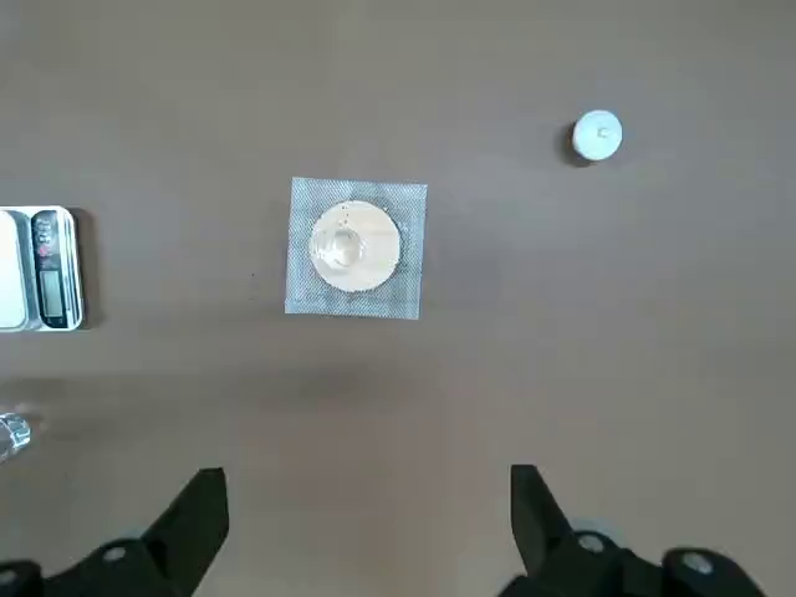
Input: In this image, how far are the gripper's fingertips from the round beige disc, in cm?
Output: 30.3 cm
